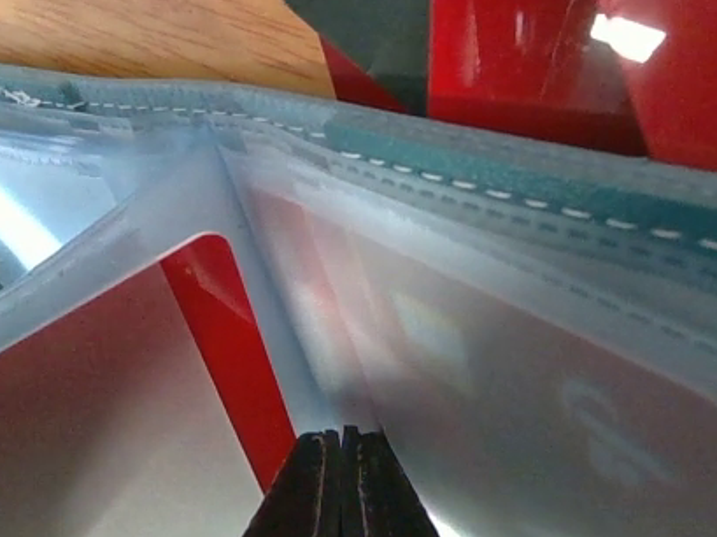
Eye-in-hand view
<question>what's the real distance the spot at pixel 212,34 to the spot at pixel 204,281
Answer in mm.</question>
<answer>They're about 31 millimetres apart.</answer>
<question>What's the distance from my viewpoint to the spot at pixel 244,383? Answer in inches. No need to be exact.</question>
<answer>It's roughly 4 inches from the lens.</answer>
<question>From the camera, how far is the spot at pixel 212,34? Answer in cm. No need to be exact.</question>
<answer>Estimated at 7 centimetres.</answer>
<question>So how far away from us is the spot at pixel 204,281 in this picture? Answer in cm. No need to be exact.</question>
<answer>9 centimetres, roughly.</answer>
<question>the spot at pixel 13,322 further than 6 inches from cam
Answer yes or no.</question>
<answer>no</answer>
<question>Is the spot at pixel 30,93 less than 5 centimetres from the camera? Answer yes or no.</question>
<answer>no</answer>
